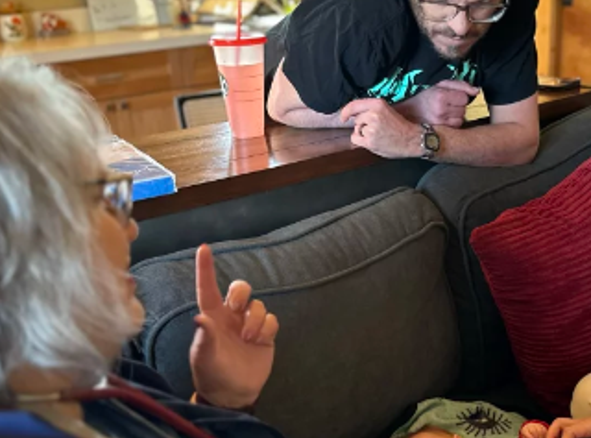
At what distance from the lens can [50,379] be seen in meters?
0.71

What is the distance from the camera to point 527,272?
1527 mm

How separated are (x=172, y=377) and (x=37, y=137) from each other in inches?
24.3

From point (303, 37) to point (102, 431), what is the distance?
134 cm

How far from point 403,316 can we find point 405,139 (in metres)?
0.39

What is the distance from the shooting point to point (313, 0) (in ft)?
6.58

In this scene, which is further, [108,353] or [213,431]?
[213,431]

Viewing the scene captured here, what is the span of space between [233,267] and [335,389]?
10.4 inches

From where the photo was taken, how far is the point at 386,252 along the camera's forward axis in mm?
1487

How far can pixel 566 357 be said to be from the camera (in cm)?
158

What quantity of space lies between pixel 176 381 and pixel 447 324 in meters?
0.60

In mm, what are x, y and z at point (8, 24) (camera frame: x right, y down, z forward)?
(-1304, -876, 4045)

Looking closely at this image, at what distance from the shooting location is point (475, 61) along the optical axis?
188cm

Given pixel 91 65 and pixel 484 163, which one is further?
pixel 91 65

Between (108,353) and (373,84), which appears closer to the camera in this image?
(108,353)

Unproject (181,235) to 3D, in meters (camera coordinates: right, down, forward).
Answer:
(-0.19, 0.03, 1.46)

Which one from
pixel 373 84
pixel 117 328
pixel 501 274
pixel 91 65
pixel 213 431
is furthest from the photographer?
pixel 91 65

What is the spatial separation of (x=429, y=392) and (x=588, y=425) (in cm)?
32

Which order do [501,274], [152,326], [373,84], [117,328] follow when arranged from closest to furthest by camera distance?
[117,328], [152,326], [501,274], [373,84]

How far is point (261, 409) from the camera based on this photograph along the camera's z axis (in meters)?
1.29

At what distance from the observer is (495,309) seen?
1.66 m

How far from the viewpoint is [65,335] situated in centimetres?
67

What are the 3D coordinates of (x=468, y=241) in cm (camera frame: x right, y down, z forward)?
(35, 4, 165)
